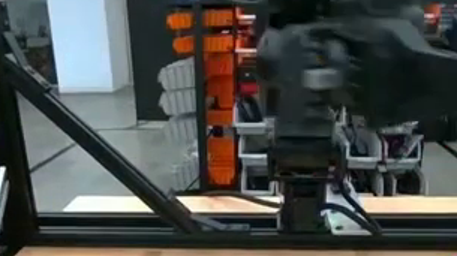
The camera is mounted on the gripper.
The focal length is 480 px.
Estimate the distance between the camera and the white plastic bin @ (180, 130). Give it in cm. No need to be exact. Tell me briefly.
282 centimeters, roughly.
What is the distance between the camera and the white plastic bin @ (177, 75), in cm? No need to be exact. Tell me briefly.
Close to 269 centimeters.
